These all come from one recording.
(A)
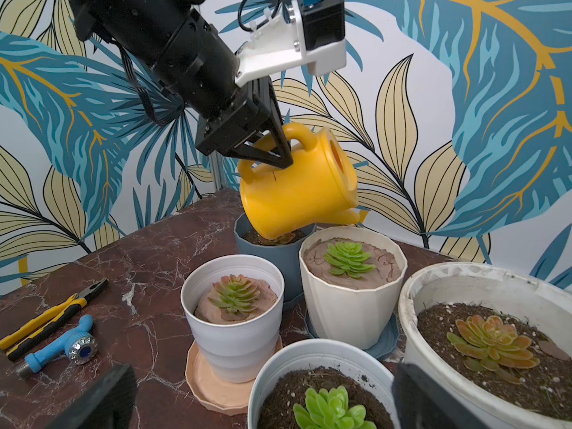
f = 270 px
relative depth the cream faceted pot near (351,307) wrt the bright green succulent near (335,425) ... 4.8 inches
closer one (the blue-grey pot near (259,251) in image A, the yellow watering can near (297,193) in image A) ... the yellow watering can
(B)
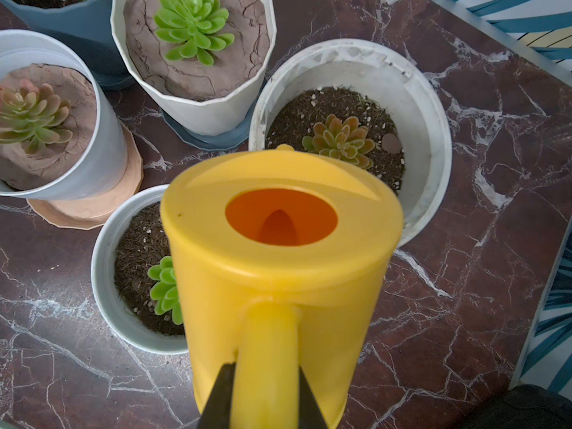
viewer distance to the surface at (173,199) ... 3.9 inches
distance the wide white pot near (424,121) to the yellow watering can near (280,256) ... 8.9 inches
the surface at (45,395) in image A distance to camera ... 13.4 inches
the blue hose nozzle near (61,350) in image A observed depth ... 15.1 inches
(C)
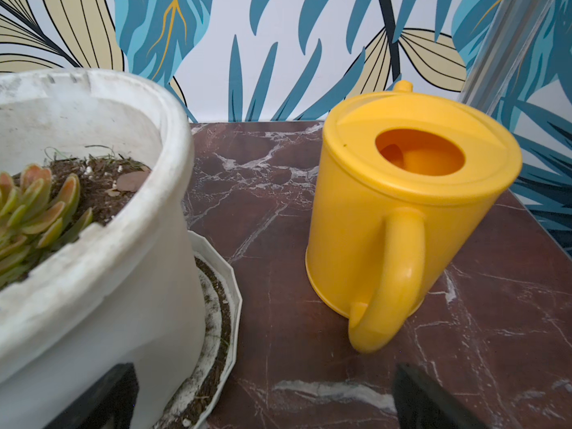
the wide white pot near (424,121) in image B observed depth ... 9.9 inches
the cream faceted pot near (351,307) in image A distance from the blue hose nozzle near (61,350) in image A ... 17.1 inches
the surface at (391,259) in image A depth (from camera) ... 15.3 inches
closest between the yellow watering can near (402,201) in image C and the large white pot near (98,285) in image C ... the large white pot
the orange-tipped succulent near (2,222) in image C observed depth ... 3.9 inches
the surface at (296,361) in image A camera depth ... 10.6 inches
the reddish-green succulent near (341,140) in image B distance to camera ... 9.9 inches
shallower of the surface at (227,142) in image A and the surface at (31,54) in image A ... the surface at (227,142) in image A
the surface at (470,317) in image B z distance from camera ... 15.6 inches
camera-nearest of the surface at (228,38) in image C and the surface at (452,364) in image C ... the surface at (452,364) in image C
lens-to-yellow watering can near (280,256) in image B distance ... 3.1 inches
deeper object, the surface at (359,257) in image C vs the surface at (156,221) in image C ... the surface at (359,257) in image C
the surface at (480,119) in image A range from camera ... 19.6 inches
